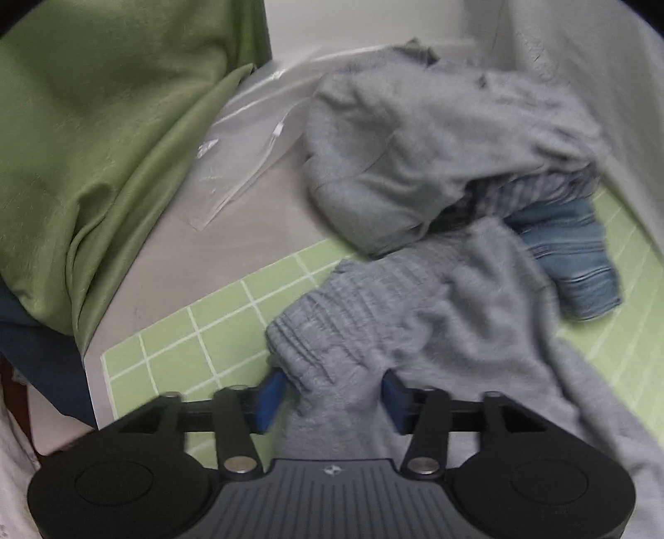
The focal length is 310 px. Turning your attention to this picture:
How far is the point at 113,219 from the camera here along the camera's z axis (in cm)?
22.3

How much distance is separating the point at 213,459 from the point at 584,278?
0.317m

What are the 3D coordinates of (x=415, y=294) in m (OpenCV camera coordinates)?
(0.050, -0.004, 0.181)

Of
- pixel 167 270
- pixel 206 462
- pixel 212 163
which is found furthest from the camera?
pixel 212 163

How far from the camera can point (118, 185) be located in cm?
24.8

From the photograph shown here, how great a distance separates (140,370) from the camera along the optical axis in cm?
19.6

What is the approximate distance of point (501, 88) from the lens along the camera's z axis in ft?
0.655

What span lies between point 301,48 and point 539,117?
31.8 cm

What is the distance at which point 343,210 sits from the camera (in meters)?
0.237

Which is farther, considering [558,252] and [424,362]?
[558,252]

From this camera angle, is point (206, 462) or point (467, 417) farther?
point (206, 462)

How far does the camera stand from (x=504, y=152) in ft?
0.569

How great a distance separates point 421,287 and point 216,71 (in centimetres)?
41.4

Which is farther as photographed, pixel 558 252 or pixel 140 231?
pixel 140 231

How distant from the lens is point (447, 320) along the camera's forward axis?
0.562 feet

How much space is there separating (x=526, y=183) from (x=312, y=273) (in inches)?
7.39

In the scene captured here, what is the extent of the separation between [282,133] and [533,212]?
0.856ft

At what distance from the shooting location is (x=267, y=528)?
1.69 inches

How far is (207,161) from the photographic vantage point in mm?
292

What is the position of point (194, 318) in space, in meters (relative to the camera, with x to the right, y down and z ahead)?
(-0.103, 0.013, 0.218)

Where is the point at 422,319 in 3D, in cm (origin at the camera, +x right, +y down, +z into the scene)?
(5.3, 1.1, 17.5)

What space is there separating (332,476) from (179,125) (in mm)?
334

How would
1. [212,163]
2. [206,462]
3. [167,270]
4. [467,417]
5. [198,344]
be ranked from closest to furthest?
1. [467,417]
2. [206,462]
3. [198,344]
4. [167,270]
5. [212,163]
